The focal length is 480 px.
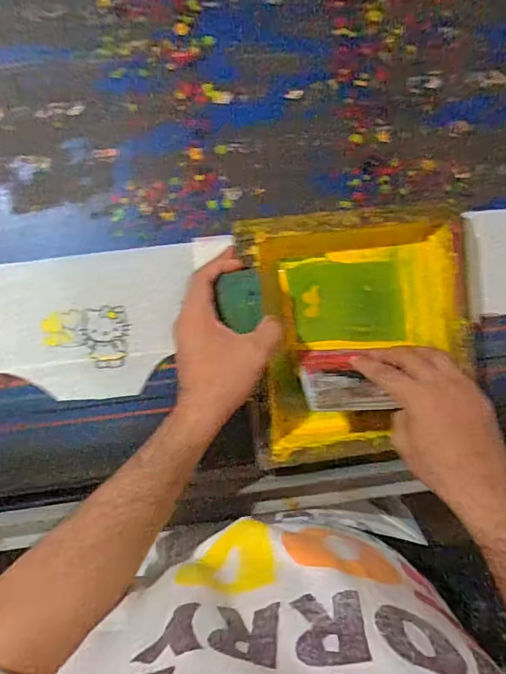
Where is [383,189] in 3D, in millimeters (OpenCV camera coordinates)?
(145, -165, 535)

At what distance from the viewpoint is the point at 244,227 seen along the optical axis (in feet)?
1.55

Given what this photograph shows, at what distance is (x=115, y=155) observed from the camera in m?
0.51

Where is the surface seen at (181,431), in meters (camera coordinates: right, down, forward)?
(-0.060, 0.080, 0.405)

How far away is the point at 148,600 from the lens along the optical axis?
364mm

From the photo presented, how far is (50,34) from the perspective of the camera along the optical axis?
0.50 meters

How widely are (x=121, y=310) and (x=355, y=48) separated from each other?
383mm

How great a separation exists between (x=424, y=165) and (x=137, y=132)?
1.043 feet

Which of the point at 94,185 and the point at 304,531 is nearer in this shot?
the point at 304,531

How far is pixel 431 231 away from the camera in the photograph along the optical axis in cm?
51.1

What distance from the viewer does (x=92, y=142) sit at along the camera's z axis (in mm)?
507

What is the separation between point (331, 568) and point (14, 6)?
2.042 feet

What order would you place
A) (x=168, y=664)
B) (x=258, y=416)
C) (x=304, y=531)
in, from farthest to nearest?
(x=258, y=416) → (x=304, y=531) → (x=168, y=664)

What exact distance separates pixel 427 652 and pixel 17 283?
0.47 meters

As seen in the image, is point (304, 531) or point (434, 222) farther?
point (434, 222)

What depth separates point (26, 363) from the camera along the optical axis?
0.50m

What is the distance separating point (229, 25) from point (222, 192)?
18.0 cm

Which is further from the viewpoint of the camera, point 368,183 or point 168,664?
point 368,183

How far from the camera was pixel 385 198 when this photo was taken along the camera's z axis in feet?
1.75

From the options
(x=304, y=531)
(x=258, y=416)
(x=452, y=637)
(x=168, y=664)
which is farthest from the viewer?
(x=258, y=416)

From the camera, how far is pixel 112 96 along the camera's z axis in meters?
0.51

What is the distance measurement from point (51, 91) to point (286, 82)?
0.817 feet

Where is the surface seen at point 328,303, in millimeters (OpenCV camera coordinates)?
(83, -37, 530)
